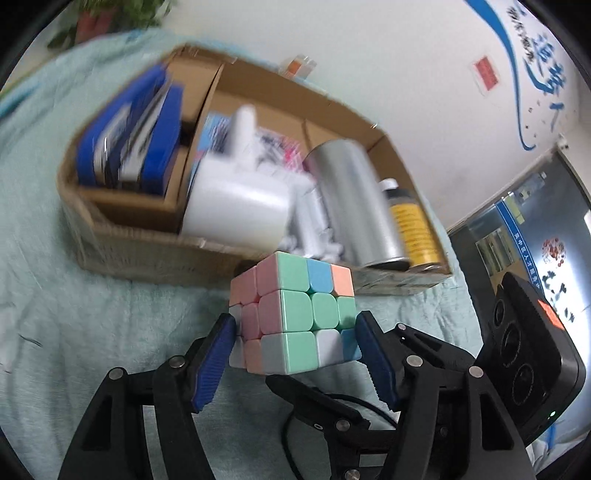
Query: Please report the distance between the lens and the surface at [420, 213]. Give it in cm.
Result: ~28.3 centimetres
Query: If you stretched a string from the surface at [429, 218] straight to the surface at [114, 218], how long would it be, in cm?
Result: ~44.6 centimetres
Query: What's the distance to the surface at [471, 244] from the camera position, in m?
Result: ~2.230 metres
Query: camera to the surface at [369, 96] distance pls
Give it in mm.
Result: ~926 millimetres
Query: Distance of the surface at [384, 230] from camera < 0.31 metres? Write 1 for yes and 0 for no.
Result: 1
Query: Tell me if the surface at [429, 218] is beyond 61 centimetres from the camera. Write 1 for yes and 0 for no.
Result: 0
